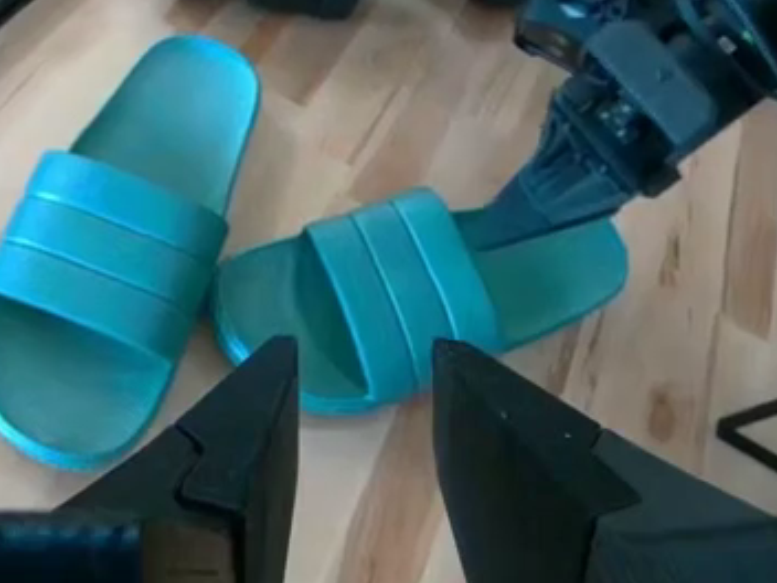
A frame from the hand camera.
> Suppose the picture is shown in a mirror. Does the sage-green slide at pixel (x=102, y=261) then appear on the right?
yes
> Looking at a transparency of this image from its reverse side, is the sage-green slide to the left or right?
right
